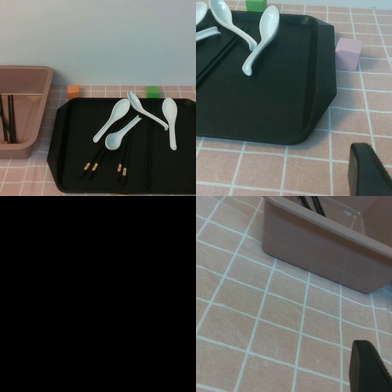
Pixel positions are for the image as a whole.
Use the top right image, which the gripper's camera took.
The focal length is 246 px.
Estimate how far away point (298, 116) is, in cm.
31.3
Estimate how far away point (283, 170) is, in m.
0.264
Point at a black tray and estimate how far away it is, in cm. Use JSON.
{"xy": [268, 109], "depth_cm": 32.6}
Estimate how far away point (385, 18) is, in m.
0.506
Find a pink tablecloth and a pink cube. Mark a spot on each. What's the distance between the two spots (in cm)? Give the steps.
Pink tablecloth: pixel (378, 109), depth ≈ 32.5 cm
Pink cube: pixel (348, 54), depth ≈ 36.8 cm
Gap across the image ≈ 8.5 cm
Depth gap = 36.8 − 32.5 = 4.3 cm
Total distance = √(gap across the image² + depth gap²) = √(8.5² + 4.3²) = 9.5 cm
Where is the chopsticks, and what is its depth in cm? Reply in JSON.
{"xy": [197, 79], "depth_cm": 36.8}
